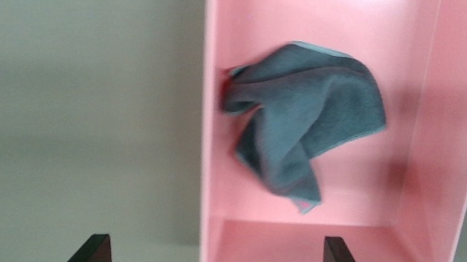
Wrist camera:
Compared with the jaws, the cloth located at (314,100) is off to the right.
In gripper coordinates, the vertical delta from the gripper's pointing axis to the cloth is 5 cm up.
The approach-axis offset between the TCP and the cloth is 20 cm.
